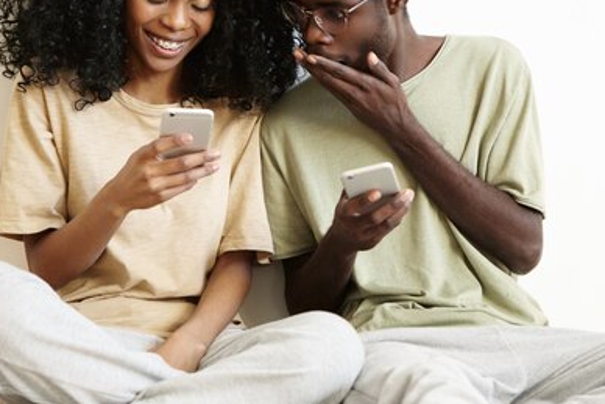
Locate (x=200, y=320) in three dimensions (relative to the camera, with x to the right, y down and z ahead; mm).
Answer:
(-173, 201, 1788)

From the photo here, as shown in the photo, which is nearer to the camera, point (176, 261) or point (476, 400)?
point (476, 400)

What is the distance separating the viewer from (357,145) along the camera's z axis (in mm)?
1929

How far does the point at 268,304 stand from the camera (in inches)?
81.4

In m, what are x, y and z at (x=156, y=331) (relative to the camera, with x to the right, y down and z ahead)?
(-0.25, 0.22, 1.80)

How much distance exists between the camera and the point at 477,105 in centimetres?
192

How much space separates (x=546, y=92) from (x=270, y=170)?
0.60m

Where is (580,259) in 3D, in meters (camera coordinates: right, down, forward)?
(0.56, 0.12, 2.15)

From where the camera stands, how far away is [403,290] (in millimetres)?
1850

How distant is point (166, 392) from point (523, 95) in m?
0.85

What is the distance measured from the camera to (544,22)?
2145mm

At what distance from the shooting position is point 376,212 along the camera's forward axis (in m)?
1.65

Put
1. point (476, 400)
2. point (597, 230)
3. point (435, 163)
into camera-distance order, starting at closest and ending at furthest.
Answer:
point (476, 400) < point (435, 163) < point (597, 230)

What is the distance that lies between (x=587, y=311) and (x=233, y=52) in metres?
0.89

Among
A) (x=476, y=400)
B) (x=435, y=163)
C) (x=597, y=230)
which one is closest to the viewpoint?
(x=476, y=400)

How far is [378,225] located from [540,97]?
641 millimetres

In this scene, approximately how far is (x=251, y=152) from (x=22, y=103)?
1.39 ft

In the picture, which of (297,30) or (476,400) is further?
(297,30)

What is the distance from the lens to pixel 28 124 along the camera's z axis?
1.85m

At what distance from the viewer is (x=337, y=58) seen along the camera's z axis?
1.83 metres

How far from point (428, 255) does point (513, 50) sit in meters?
0.42

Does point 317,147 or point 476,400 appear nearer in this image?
point 476,400

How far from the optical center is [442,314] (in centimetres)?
179
